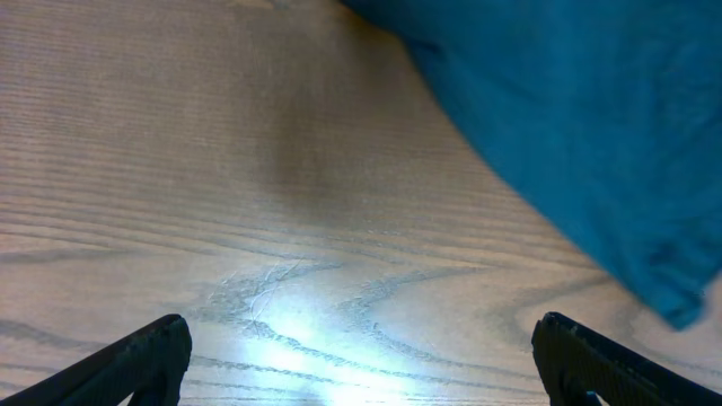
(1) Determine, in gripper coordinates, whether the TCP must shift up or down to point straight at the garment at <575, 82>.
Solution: Up
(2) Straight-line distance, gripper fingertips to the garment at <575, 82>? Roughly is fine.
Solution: About 0.29 meters
